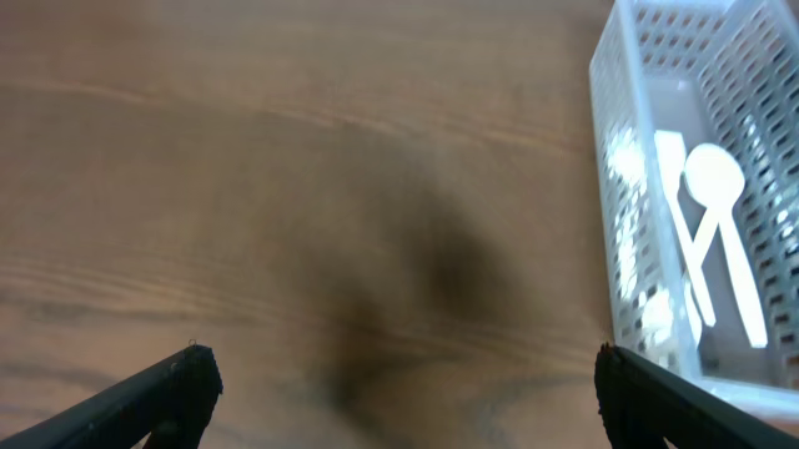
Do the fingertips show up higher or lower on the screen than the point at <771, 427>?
higher
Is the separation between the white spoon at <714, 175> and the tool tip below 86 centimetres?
yes
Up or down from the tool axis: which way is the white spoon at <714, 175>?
down
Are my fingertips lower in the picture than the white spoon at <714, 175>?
yes
